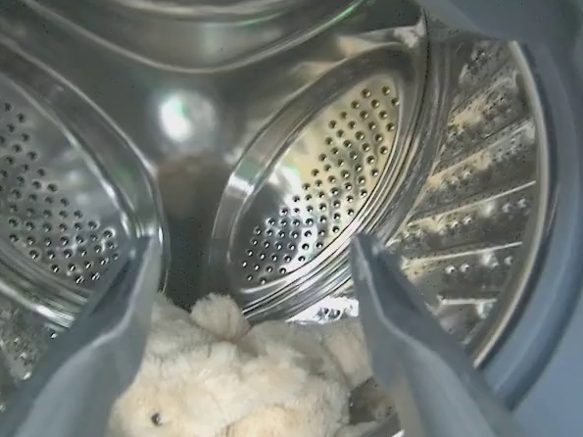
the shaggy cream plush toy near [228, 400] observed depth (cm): 32.1
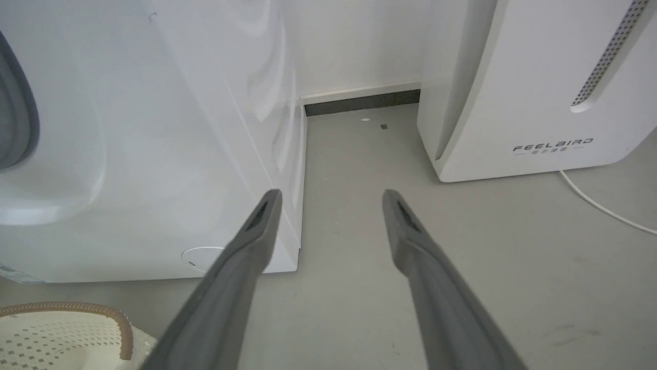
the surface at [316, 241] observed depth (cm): 51.2
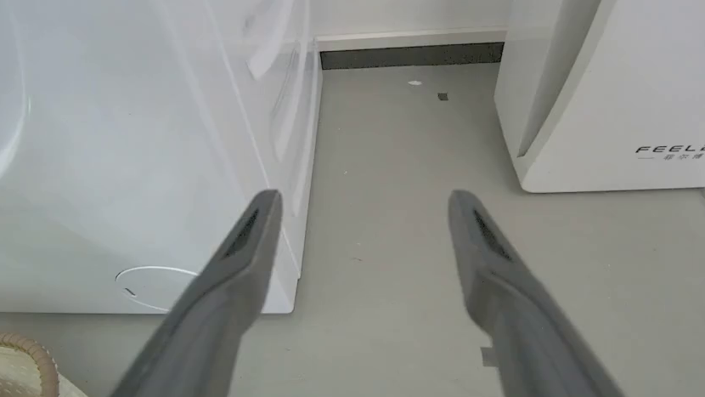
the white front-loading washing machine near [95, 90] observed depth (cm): 23.5
